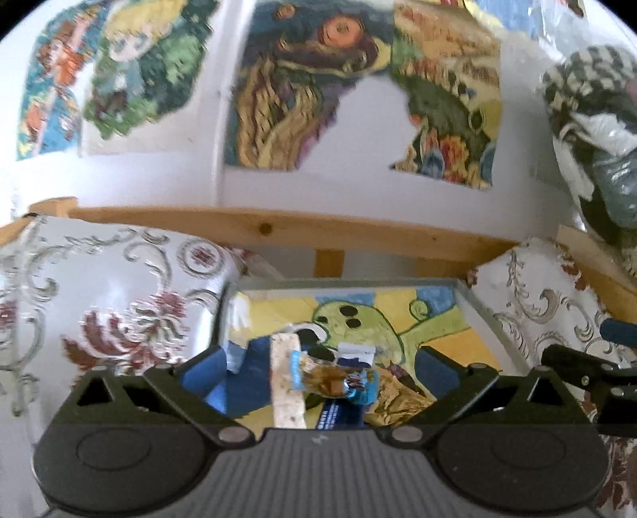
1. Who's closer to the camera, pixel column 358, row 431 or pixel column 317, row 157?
Pixel column 358, row 431.
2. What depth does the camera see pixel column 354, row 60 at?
409 millimeters.
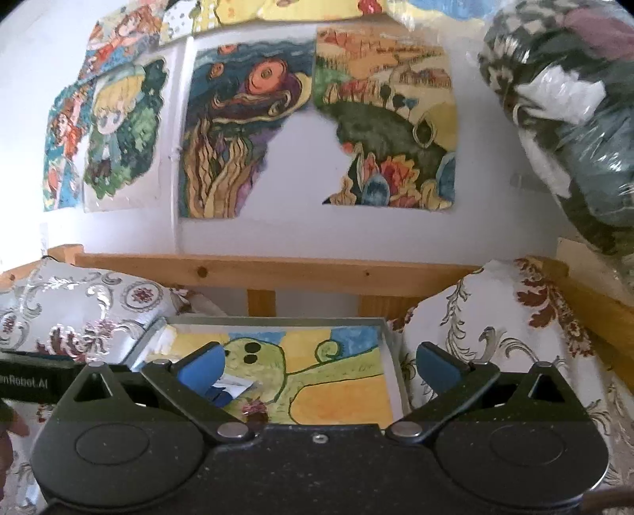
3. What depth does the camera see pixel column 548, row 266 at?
411 millimeters.
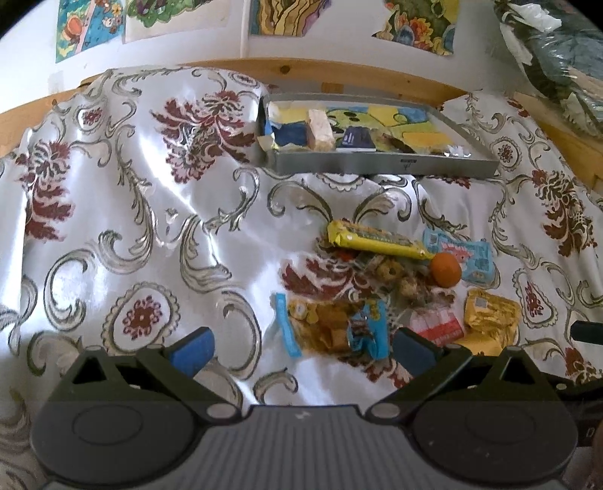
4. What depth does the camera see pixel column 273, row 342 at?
186 millimeters.
